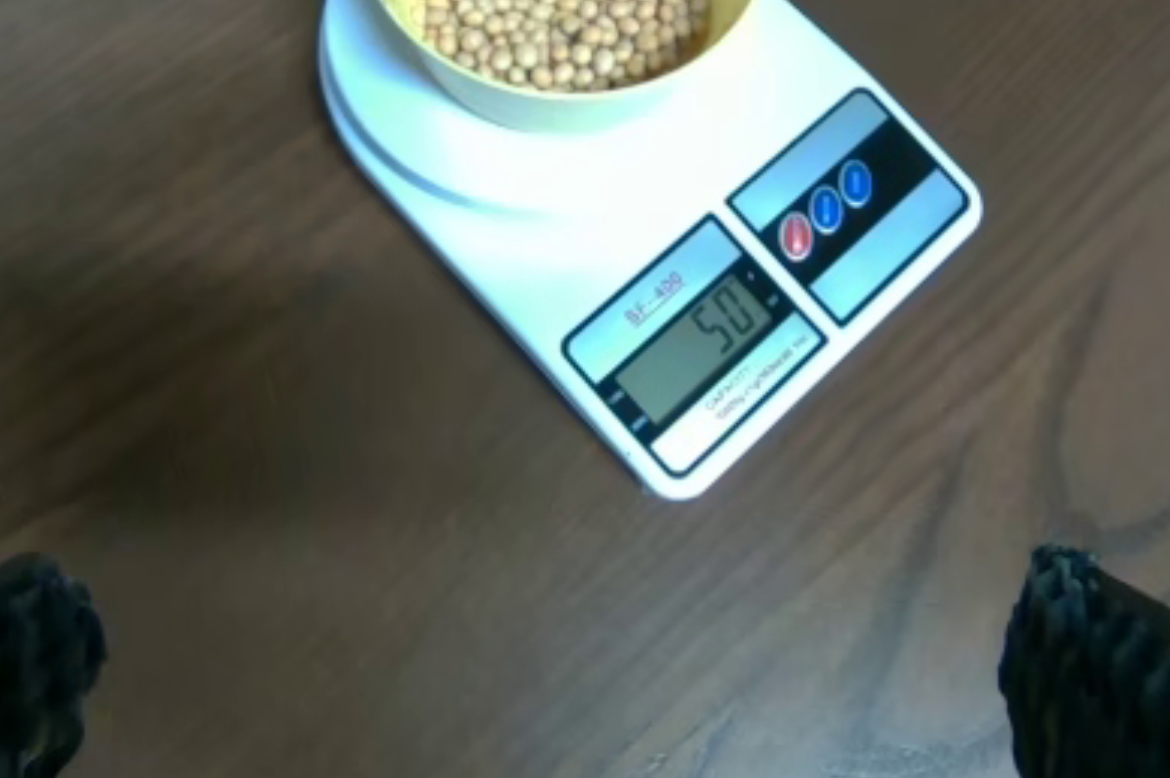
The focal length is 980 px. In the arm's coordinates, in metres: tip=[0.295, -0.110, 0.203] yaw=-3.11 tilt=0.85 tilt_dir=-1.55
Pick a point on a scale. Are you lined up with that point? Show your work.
Scale: pixel (689, 248)
Where the gripper would land if lowered vertically: (542, 658)
Error right in the image ≈ 0.044 m
Error up in the image ≈ 0.122 m
Image right, in the arm's axes = (cos(yaw), sin(yaw)) = (cos(-3.11), sin(-3.11)) = (-1.000, -0.032)
Image up, in the arm's axes = (-sin(yaw), cos(yaw)) = (0.032, -1.000)
Move = error right × image right + error up × image up = 0.044 × (-1.000, -0.032) + 0.122 × (0.032, -1.000) = (-0.040, -0.123) m
Target = tip + move = (0.295, -0.110) + (-0.040, -0.123) = (0.255, -0.233) m
Length of the move = √((-0.040)² + (-0.123)²) = 0.129 m
Lined up (within 0.02 m)? 0.129 ≥ 0.02, so no
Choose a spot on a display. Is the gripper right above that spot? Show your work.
Display: pixel (716, 330)
Where the gripper would land if lowered vertically: (542, 658)
Error right in the image ≈ 0.052 m
Error up in the image ≈ 0.095 m
Image right, in the arm's axes = (cos(yaw), sin(yaw)) = (cos(-3.11), sin(-3.11)) = (-1.000, -0.032)
Image up, in the arm's axes = (-sin(yaw), cos(yaw)) = (0.032, -1.000)
Move = error right × image right + error up × image up = 0.052 × (-1.000, -0.032) + 0.095 × (0.032, -1.000) = (-0.049, -0.097) m
Target = tip + move = (0.295, -0.110) + (-0.049, -0.097) = (0.246, -0.207) m
Length of the move = √((-0.049)² + (-0.097)²) = 0.109 m
Lined up (within 0.02 m)? 0.109 ≥ 0.02, so no
